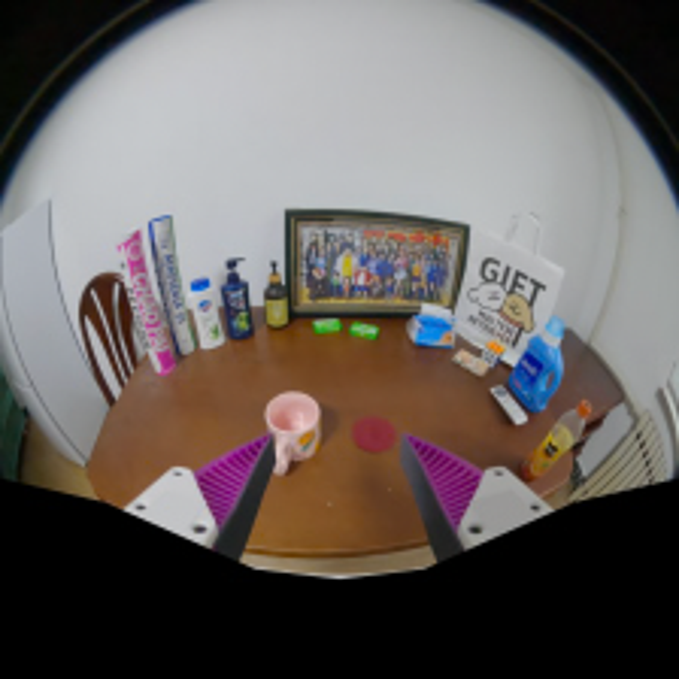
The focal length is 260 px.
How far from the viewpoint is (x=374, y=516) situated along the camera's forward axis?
0.373 metres

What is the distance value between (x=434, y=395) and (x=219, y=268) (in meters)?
0.794

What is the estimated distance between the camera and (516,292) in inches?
25.19

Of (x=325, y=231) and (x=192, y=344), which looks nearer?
(x=192, y=344)

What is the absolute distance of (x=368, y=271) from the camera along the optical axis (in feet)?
2.784

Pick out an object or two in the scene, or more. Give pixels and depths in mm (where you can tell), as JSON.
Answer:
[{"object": "blue bottle", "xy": [541, 371], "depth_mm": 526}, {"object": "small red disc", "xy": [374, 438], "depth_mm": 515}, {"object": "pink cup", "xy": [292, 428]}]

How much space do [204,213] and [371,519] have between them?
3.107 feet

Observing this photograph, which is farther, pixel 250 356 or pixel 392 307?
pixel 392 307

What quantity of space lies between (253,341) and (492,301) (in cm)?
74.4

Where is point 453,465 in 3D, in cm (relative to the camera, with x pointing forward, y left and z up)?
(10.5, -5.2, -5.9)

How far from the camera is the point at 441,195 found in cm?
77.6

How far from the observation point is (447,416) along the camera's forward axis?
1.853 feet

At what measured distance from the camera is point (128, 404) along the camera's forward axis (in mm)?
504

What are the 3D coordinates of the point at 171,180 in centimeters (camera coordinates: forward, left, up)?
(62.8, 57.5, 53.3)

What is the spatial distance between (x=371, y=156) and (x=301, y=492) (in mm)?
913

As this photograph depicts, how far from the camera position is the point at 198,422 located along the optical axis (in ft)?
1.660

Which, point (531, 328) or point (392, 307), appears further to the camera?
point (392, 307)

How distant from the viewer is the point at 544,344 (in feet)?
1.699
